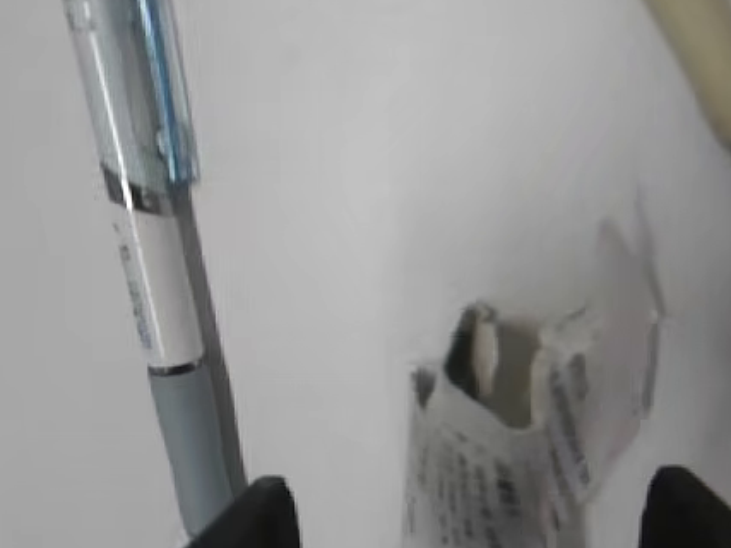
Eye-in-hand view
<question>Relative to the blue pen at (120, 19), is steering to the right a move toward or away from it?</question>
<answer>Away from.</answer>
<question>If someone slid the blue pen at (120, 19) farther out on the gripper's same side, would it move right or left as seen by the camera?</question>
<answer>Left.</answer>
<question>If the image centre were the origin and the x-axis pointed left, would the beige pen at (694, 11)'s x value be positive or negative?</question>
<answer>Negative.</answer>
